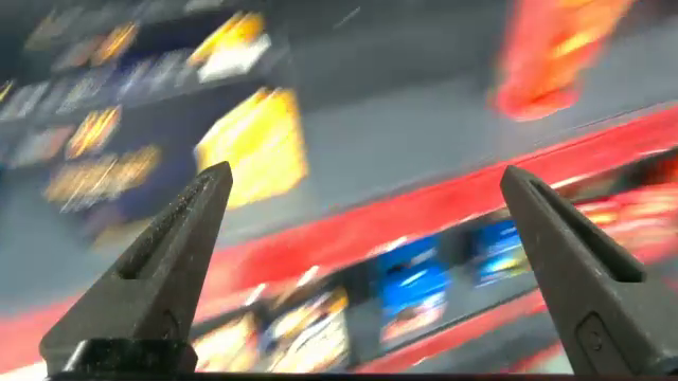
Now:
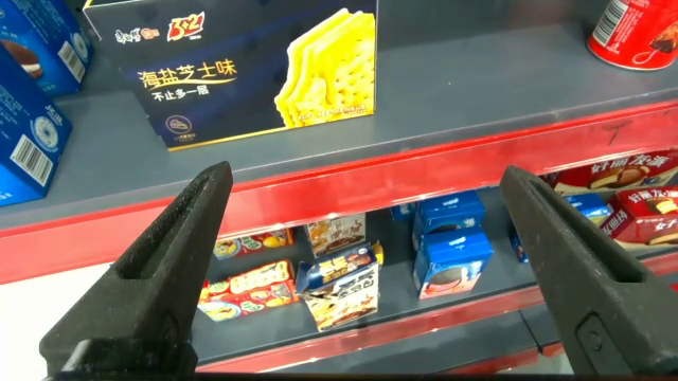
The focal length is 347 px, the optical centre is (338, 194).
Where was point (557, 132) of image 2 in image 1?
[471, 182]
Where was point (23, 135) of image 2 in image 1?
out of view
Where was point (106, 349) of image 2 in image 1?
on the gripper
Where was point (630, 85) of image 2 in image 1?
[528, 130]
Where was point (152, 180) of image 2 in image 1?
[71, 285]
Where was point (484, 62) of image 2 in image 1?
[400, 120]
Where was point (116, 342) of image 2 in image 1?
on the gripper
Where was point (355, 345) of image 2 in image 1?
out of view
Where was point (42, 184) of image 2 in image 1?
out of view
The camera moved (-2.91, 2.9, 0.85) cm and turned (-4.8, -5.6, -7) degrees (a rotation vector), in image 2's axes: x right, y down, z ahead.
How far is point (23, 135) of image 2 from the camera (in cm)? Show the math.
Same point in image 1: out of view, so can't triangulate
Estimated depth ≈ 22.2 cm
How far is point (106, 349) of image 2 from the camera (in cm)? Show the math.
Same point in image 1: it moves with the camera, so can't triangulate
Estimated depth ≈ 6.3 cm
